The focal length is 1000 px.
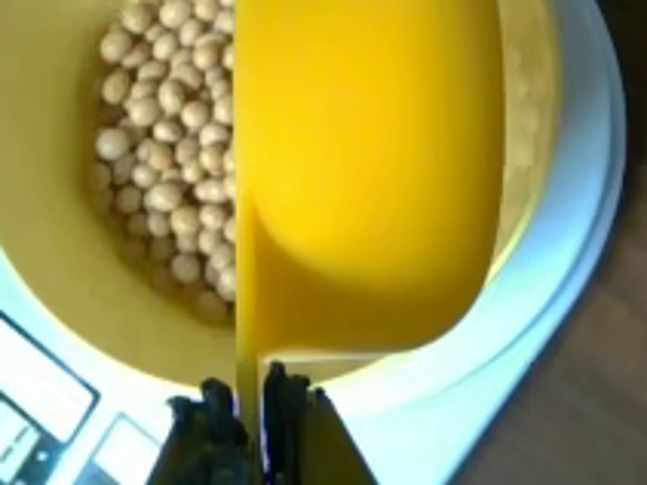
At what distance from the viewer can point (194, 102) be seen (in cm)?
22.5

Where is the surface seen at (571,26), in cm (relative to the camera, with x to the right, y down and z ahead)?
(5.6, -4.9, 22.8)

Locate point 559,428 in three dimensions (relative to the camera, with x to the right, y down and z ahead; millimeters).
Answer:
(58, 45, 263)

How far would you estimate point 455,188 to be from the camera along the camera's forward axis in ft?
0.345

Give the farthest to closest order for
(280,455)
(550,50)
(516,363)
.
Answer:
(516,363), (550,50), (280,455)

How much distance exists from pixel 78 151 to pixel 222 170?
1.34 inches

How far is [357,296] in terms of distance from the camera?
0.338ft

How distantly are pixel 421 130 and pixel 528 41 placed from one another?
86 millimetres

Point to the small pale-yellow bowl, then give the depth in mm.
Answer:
(35, 65), 214 mm

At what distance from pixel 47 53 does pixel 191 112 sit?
3.5cm

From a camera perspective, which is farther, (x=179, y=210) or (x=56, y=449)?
(x=56, y=449)

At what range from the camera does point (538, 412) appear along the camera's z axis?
0.263 m

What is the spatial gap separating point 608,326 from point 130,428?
123 mm

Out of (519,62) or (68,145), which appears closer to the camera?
(519,62)

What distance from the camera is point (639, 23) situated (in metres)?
0.262

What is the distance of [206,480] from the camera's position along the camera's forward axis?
0.250ft

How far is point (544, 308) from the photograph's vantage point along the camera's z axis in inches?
9.16

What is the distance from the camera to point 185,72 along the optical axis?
226mm

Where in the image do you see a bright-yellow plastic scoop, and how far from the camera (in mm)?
(366, 102), 102 mm
